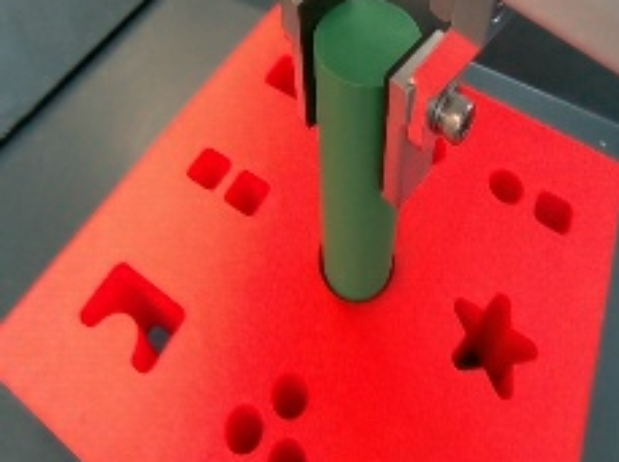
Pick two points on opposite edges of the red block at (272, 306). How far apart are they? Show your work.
Physical span ~ 22.9 cm
Opposite edges: (83, 233), (582, 426)
Span in pixels = sqrt((582 - 83)**2 + (426 - 233)**2) = 535 px
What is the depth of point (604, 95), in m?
0.310
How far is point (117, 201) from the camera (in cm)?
21.0
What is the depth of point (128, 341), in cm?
17.7
